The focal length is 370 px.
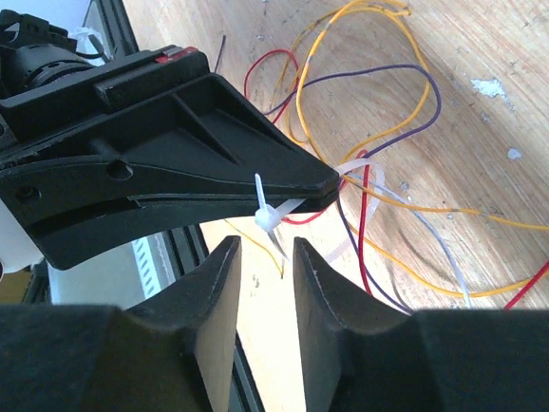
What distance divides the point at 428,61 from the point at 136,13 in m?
0.46

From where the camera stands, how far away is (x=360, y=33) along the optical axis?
23.4 cm

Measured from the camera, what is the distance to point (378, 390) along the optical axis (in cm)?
3.6

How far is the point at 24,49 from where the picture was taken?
20.3cm

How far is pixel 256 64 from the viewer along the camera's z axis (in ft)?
1.02

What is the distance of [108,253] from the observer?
521 mm

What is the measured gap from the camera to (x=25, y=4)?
64.6cm

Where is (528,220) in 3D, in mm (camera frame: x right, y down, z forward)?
(113, 7, 163)

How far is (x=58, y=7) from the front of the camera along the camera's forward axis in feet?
2.19

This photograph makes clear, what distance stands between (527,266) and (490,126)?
67mm

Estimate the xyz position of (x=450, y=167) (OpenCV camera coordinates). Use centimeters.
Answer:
(9.0, -2.0, 19.0)

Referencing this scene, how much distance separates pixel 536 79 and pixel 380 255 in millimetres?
115

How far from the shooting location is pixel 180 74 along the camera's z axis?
0.16m

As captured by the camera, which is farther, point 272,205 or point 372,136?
point 372,136

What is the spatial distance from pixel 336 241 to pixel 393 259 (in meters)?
0.04

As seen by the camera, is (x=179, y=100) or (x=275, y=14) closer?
(x=179, y=100)

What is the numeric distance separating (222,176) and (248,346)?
0.20 m

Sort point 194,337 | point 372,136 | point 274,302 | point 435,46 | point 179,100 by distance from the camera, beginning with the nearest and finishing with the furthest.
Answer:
point 194,337, point 179,100, point 435,46, point 372,136, point 274,302

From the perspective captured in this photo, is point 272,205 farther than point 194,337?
Yes

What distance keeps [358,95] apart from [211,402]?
0.655 feet

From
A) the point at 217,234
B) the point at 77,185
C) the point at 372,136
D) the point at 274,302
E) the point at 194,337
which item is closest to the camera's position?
the point at 194,337

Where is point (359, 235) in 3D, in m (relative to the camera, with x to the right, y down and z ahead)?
(0.050, 0.018, 0.220)

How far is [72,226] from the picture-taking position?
5.79 inches
